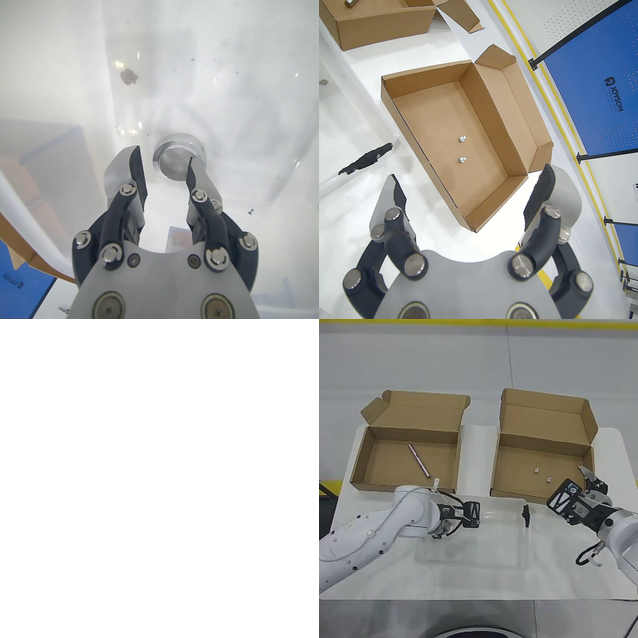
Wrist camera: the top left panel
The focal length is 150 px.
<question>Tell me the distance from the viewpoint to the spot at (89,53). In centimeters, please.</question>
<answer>11.3cm.</answer>
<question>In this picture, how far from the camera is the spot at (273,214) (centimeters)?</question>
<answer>16.5cm.</answer>
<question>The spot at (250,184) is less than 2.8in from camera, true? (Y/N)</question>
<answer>N.</answer>
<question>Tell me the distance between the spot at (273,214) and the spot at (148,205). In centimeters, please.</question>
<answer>15.3cm.</answer>
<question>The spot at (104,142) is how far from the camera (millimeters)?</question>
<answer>157mm.</answer>
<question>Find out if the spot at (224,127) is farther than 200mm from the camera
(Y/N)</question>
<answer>N.</answer>
